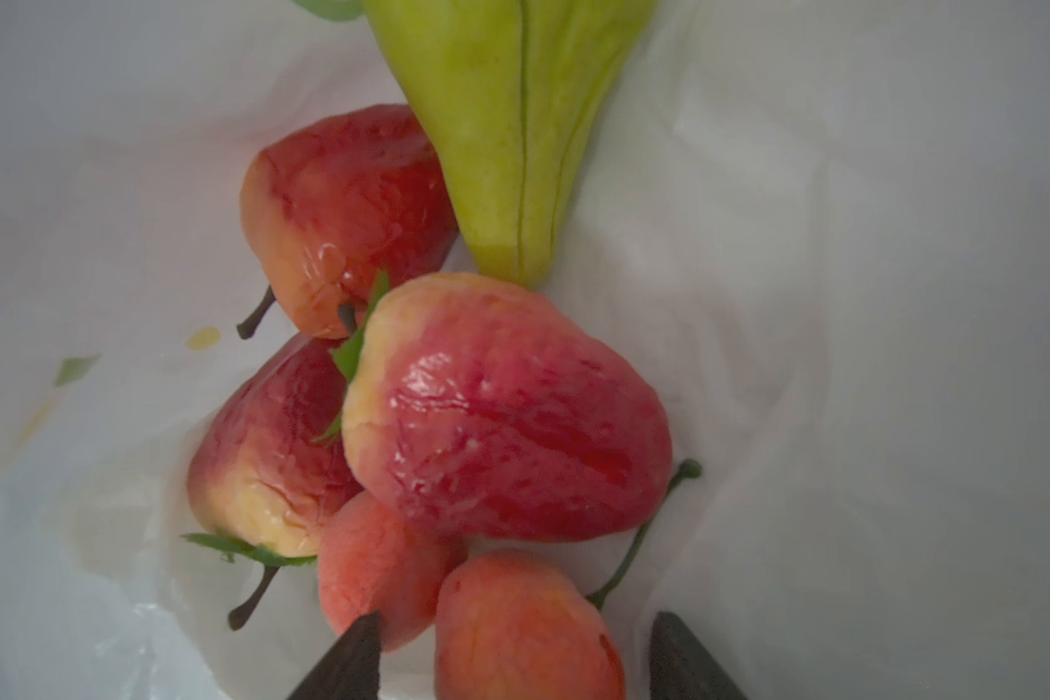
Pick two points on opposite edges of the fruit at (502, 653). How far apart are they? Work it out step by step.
Physical size ≈ 3.4 cm
Edge pixels: (436, 653), (618, 653)
Size in the image = 618 − 436 = 182 px
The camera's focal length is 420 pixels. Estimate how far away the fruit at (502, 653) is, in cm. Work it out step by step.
Distance = focal length × physical size ÷ size in the image = 420 × 3.4 ÷ 182 = 7.8 cm
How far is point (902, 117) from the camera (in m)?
0.08
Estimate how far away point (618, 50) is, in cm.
9.0
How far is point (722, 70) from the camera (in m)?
0.10
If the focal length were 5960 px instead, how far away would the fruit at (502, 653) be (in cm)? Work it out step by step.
Distance = focal length × physical size ÷ size in the image = 5960 × 3.4 ÷ 182 = 111.3 cm
